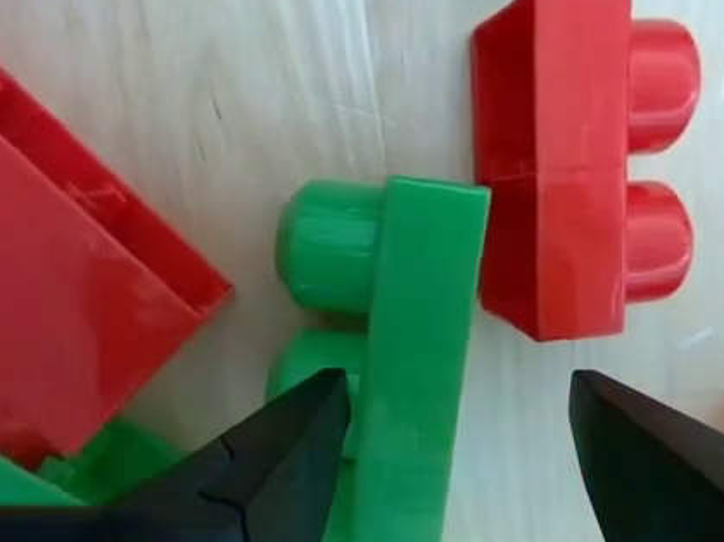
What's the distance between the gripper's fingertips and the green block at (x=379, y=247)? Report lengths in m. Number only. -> 0.034
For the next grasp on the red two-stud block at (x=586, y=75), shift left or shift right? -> right
